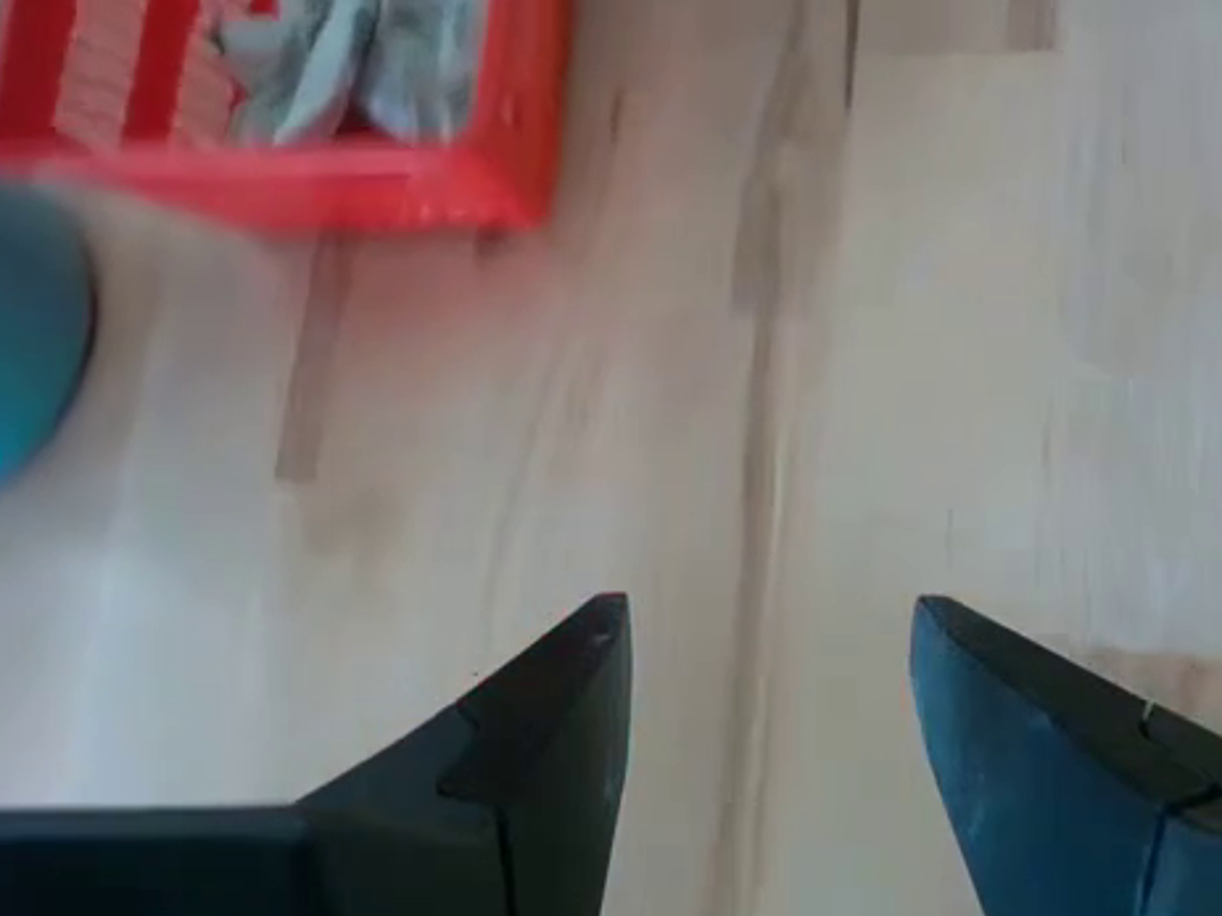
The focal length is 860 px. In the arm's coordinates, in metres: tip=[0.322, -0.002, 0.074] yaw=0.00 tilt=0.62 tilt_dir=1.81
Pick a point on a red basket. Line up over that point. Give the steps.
Red basket: pixel (112, 93)
Spot straight below the gripper: (805, 660)
Error right in the image ≈ -0.147 m
Error up in the image ≈ 0.125 m
Image right, in the arm's axes = (cos(yaw), sin(yaw)) = (cos(0.00), sin(0.00)) = (1.000, 0.000)
Image up, in the arm's axes = (-sin(yaw), cos(yaw)) = (0.000, 1.000)
Move = error right * image right + error up * image up = -0.147 * (1.000, 0.000) + 0.125 * (0.000, 1.000) = (-0.147, 0.125) m
New position = tip + move = (0.322, -0.002) + (-0.147, 0.125) = (0.175, 0.123) m
Distance to move = sqrt((-0.147)^2 + 0.125^2) = 0.193 m
Lined up to begin with (within 0.02 m)? 0.193 >= 0.02, so no
